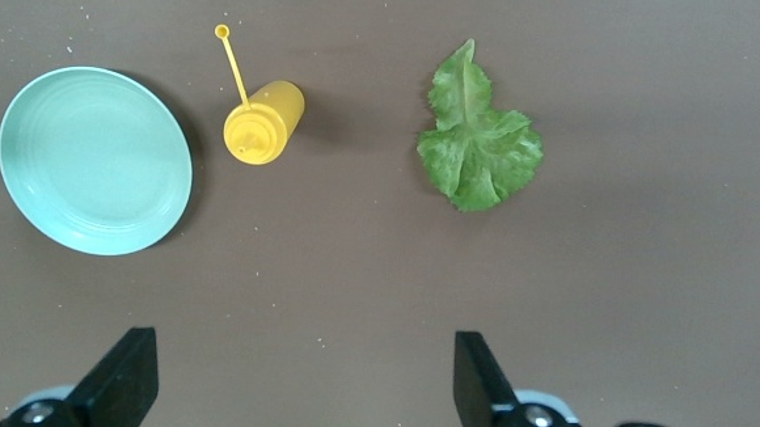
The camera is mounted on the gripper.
Prompt: If you stood beside the camera facing the same way as the lens, which side is the yellow squeeze bottle at (260, 123) on, right or left?
Response: Left

Prompt: In a frame centered on the leaf with image x pointing right, is the x coordinate of the yellow squeeze bottle at (260, 123) positive or negative?
Response: Negative

